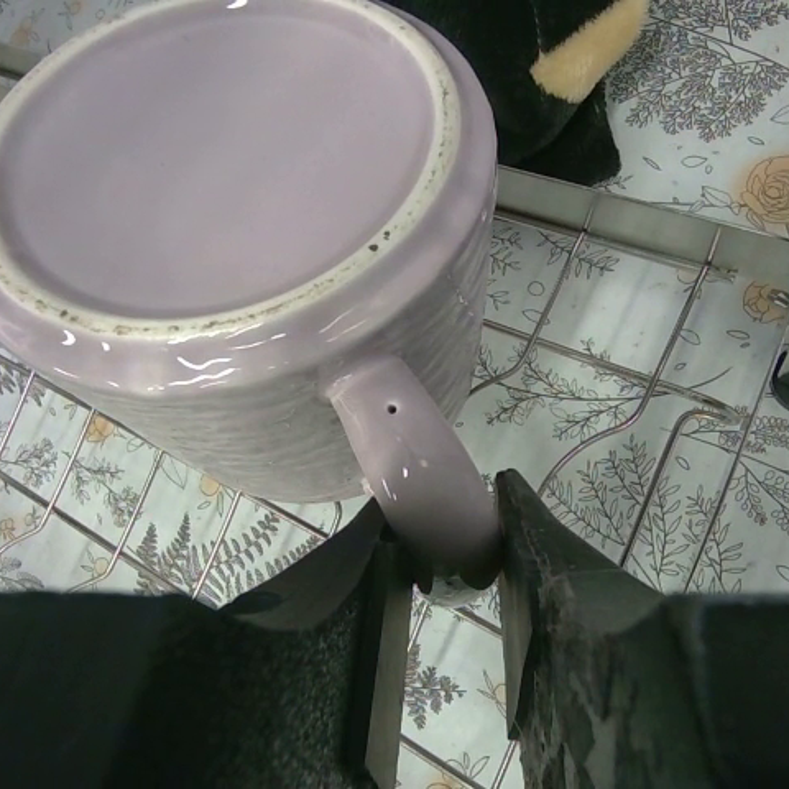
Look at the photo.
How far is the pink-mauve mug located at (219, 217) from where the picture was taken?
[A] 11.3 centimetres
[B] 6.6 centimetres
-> A
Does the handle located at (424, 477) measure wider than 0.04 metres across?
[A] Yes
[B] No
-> B
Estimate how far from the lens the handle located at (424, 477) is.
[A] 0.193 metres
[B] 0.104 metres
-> B
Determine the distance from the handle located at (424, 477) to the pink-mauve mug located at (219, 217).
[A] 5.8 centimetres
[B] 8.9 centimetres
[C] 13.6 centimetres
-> A
